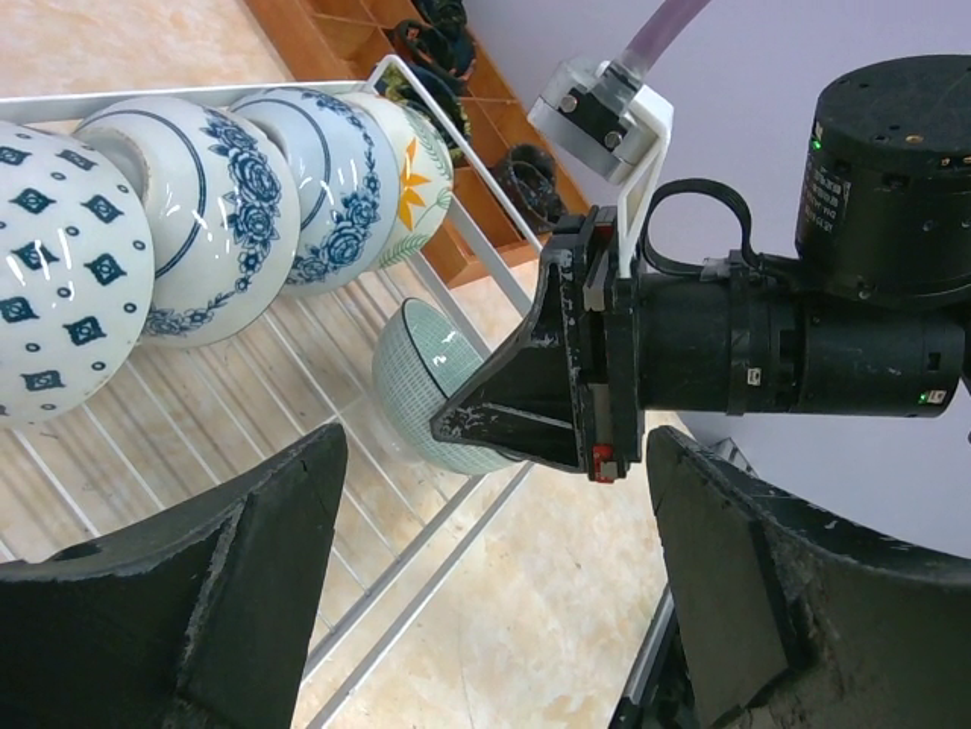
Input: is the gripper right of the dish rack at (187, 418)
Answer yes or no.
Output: Yes
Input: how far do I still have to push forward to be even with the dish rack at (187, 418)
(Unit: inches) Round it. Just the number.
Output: 4
